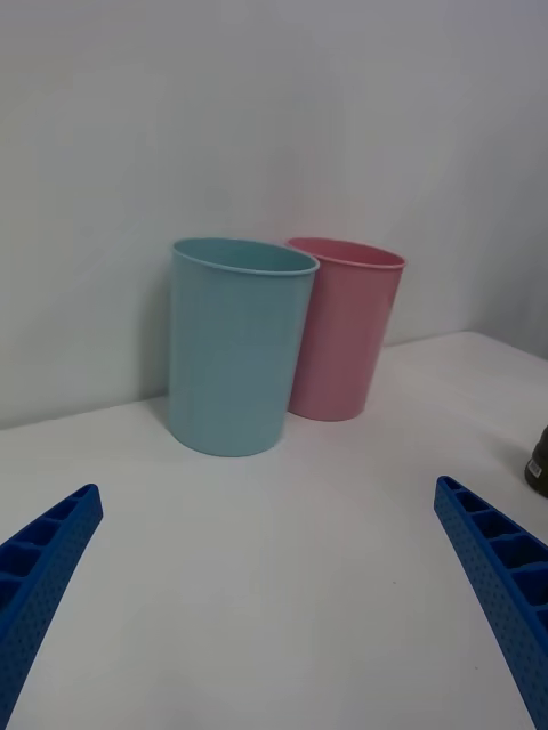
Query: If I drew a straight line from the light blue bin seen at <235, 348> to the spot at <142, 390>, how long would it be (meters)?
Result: About 0.202 m.
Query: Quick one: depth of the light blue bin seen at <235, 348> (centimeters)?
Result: About 45.0 cm.
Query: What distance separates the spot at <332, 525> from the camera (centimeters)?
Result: About 42.8 cm.
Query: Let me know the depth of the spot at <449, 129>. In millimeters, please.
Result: About 747 mm.
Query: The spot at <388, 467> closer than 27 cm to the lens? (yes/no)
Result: No.
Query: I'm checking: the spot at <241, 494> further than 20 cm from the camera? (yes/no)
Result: Yes.
